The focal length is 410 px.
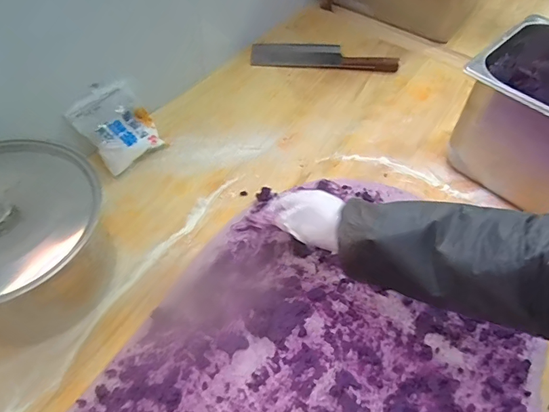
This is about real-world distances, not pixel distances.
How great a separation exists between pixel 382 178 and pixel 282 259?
0.242 meters

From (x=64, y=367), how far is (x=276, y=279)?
0.278 meters

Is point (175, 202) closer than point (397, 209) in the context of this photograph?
No

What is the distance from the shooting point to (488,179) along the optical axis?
2.213 feet

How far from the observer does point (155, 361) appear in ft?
1.619

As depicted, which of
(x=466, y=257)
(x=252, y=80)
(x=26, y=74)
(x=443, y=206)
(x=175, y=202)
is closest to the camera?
(x=466, y=257)

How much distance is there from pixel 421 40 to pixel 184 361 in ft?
2.995

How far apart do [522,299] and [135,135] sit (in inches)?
23.28

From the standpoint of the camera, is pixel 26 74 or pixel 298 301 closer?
pixel 298 301

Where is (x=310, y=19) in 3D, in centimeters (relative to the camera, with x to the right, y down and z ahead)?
(9.3, -47.9, 106.1)

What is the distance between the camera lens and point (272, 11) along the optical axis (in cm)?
137.9

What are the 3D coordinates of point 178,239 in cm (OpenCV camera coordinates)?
(-14.1, 4.9, 60.8)

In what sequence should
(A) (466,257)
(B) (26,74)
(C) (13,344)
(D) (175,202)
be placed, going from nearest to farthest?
(A) (466,257) < (C) (13,344) < (D) (175,202) < (B) (26,74)

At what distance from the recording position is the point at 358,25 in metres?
1.063

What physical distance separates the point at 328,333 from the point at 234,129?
0.411m

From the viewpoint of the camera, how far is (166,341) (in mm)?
508

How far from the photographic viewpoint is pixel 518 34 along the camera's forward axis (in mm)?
672

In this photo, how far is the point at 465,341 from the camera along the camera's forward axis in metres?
0.521

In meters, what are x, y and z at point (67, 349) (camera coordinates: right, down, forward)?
(-0.249, 0.173, 0.497)

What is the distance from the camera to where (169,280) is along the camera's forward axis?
0.557 metres

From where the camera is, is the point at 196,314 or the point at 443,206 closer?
the point at 443,206

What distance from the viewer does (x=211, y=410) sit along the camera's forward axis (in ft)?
1.518

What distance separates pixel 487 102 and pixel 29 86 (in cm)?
142.8
